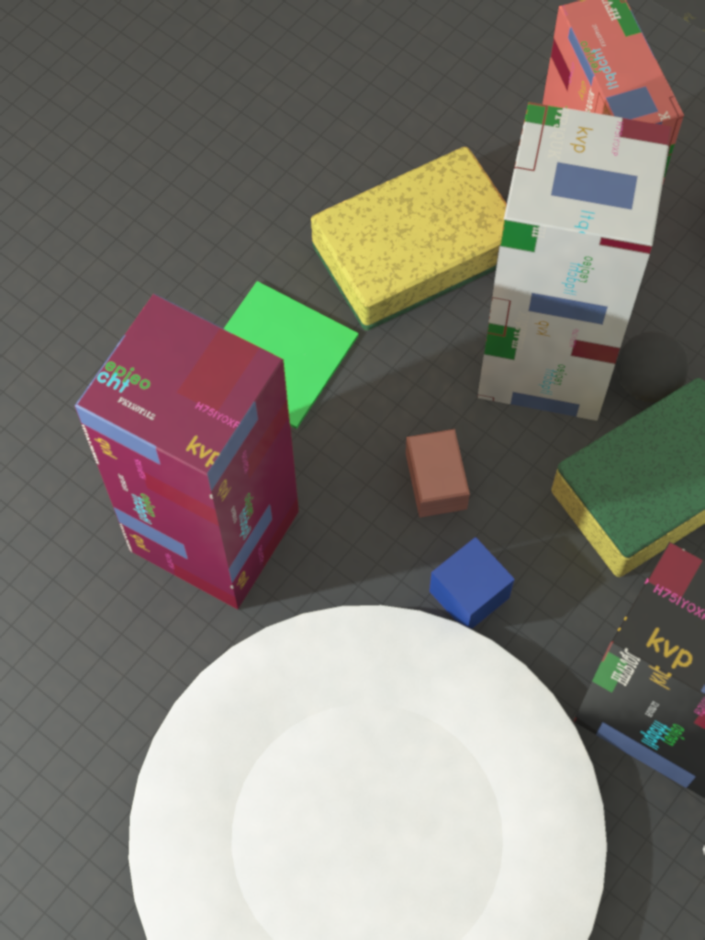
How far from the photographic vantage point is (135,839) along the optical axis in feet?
2.800

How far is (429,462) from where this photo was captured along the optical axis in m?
0.929

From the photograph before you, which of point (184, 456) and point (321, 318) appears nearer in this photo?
point (184, 456)

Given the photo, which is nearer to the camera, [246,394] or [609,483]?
[246,394]

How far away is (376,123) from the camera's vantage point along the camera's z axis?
1.054 m

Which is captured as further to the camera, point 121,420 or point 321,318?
point 321,318

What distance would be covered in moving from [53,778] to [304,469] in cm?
23.0

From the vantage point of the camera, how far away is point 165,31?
3.560ft

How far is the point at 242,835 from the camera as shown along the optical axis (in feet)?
2.839

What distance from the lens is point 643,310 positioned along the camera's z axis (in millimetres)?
997

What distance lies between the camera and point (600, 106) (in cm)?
86.1

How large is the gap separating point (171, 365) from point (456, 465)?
226 millimetres

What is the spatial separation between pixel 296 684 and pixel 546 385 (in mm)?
228

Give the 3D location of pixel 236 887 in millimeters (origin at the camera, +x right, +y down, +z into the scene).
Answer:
(-62, 223, 854)

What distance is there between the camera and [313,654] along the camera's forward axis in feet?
2.944

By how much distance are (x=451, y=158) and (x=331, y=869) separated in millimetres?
441

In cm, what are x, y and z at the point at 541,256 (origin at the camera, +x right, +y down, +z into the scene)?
(9.6, -10.8, 81.3)

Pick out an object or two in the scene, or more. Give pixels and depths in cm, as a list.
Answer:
- block (471, 584): 89.1 cm
